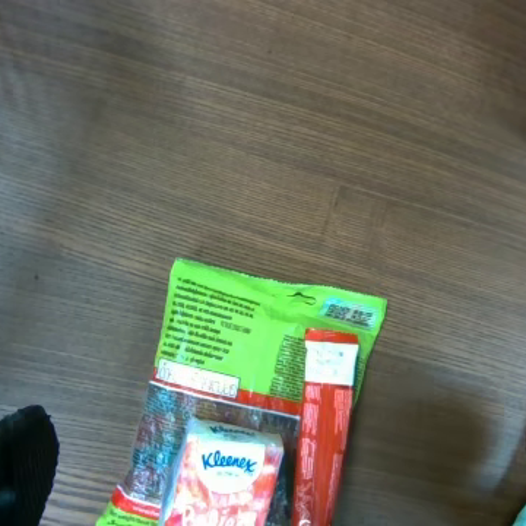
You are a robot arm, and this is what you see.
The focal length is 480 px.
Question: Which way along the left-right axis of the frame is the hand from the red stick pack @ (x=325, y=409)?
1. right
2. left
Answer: 2

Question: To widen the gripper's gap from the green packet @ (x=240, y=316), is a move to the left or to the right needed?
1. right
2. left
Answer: 1

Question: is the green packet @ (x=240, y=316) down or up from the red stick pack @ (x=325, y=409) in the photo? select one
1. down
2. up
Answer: 2

